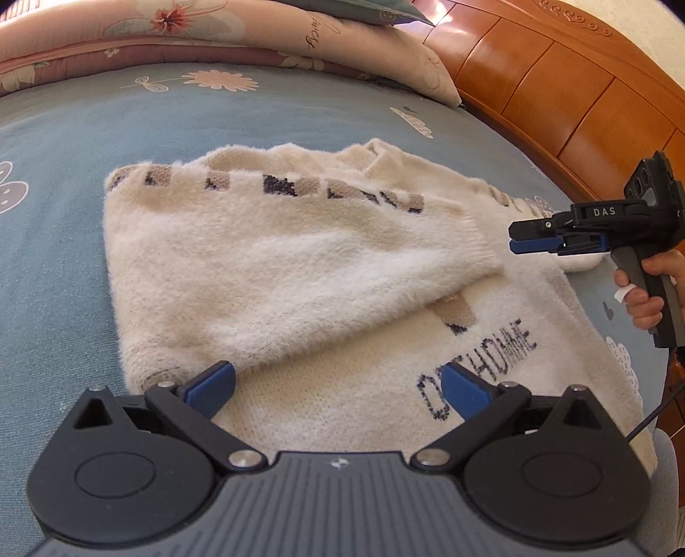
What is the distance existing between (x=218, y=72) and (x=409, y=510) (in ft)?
2.27

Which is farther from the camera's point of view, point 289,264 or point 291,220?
point 291,220

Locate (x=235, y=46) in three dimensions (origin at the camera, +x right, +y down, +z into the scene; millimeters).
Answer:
(-231, -544, 535)

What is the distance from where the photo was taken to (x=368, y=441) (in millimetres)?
159

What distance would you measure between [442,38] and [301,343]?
4.650 ft

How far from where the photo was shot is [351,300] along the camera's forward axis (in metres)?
0.20

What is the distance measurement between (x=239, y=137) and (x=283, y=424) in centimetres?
32.3

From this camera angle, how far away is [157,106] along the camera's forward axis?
337 millimetres

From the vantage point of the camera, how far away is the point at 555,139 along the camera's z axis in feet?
2.45

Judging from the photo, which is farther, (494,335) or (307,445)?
(494,335)

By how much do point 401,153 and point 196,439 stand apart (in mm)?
389

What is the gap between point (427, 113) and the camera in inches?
27.91

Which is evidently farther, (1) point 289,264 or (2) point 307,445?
(1) point 289,264

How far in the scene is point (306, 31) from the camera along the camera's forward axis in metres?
0.55

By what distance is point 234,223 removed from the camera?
0.21m

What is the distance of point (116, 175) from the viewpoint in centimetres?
19.1

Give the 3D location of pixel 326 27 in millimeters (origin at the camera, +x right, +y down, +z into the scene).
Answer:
(-28, -624, 570)

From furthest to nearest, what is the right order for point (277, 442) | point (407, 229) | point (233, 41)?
1. point (233, 41)
2. point (407, 229)
3. point (277, 442)

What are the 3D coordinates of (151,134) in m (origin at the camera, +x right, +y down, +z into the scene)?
(-0.214, -0.177, 0.288)

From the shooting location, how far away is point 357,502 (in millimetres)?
48

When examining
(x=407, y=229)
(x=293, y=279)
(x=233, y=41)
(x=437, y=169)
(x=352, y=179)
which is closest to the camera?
(x=293, y=279)

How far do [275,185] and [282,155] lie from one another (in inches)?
2.81

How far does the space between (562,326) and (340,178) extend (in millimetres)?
291
